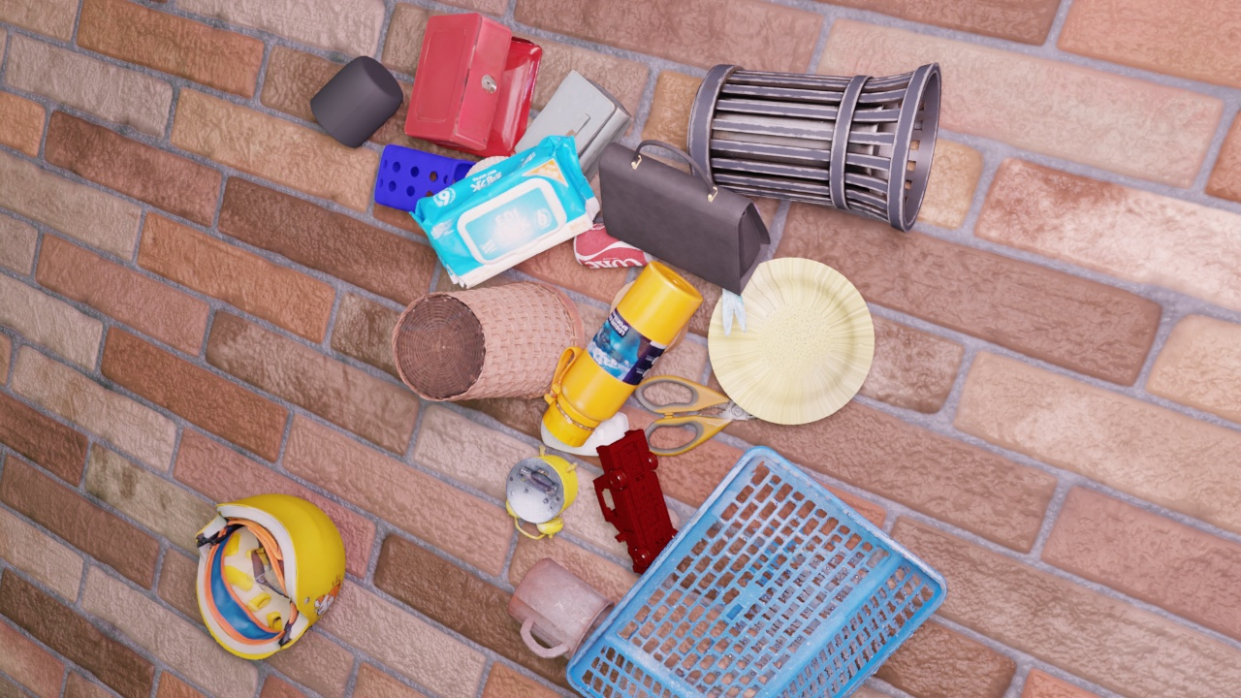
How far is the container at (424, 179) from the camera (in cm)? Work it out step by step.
Endpoints: (381, 156), (466, 175)
Actual span ≈ 11.3 cm
Span in the image = √((466 − 381)² + (175 − 156)²) = 87 px
Focal length ≈ 890 px
Depth = focal length × actual span ÷ span in the image = 890 × 11.3 ÷ 87 = 115.6 cm
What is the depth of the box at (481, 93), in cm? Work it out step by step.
Endpoints: (488, 18), (460, 150)
Actual span ≈ 16.8 cm
Span in the image = √((488 − 460)² + (150 − 18)²) = 135 px
Depth = focal length × actual span ÷ span in the image = 890 × 16.8 ÷ 135 = 110.8 cm
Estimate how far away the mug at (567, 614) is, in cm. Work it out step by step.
Endpoints: (520, 581), (588, 634)
Actual span ≈ 10.6 cm
Span in the image = √((588 − 520)² + (634 − 581)²) = 86 px
Depth = focal length × actual span ÷ span in the image = 890 × 10.6 ÷ 86 = 109.7 cm
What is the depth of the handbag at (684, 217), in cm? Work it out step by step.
Endpoints: (599, 161), (769, 244)
Actual span ≈ 19.7 cm
Span in the image = √((769 − 599)² + (244 − 161)²) = 189 px
Depth = focal length × actual span ÷ span in the image = 890 × 19.7 ÷ 189 = 92.8 cm
